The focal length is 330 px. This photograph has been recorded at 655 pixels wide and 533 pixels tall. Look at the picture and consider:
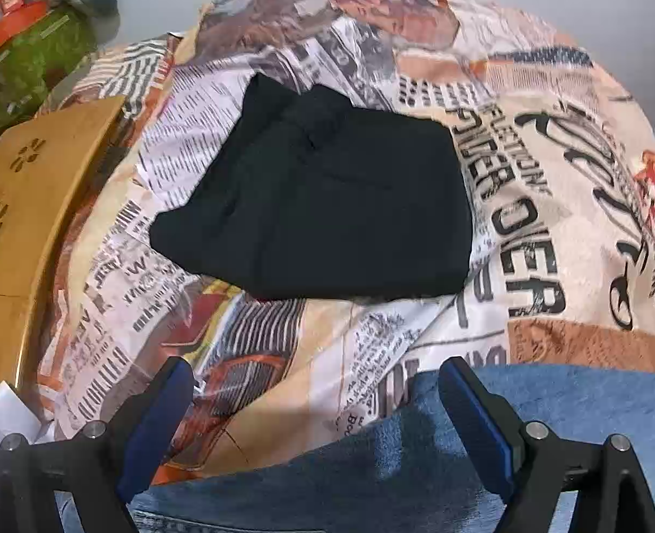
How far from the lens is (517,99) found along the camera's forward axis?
336 millimetres

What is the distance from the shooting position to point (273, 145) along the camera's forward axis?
0.972 feet

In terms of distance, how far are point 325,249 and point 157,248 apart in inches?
5.52

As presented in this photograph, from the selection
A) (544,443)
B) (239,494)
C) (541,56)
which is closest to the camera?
(544,443)

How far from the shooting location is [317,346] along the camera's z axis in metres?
0.23

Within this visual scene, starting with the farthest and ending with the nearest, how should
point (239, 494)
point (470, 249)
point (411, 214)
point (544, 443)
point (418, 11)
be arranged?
1. point (418, 11)
2. point (411, 214)
3. point (470, 249)
4. point (239, 494)
5. point (544, 443)

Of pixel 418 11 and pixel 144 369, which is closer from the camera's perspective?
pixel 144 369

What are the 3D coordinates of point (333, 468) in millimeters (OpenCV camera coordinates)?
(4, 100, 144)

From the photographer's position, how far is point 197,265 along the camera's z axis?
0.25 m

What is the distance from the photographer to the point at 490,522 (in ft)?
0.35

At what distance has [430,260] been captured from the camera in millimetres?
249

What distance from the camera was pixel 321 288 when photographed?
0.26 metres

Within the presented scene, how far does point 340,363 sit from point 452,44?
18.34 inches

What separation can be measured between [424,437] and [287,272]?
16.6 centimetres

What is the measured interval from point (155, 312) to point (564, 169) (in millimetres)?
365

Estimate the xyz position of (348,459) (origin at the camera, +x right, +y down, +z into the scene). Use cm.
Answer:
(1.1, 9.5, 14.5)

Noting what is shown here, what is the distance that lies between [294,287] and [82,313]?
0.572ft

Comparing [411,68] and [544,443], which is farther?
[411,68]

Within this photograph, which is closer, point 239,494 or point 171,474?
point 239,494

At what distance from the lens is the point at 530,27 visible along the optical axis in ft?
1.20

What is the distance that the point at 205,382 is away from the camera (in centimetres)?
21.2

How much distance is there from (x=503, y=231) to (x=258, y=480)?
250mm

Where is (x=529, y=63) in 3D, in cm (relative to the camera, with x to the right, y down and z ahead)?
(30.7, -30.5, 36.2)
